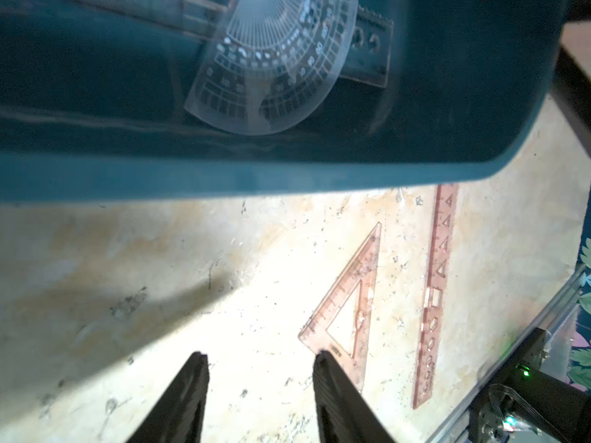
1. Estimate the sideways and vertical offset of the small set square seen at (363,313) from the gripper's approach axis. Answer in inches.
2.7 in right, then 1.8 in down
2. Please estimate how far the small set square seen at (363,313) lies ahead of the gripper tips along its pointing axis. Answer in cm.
6.6 cm
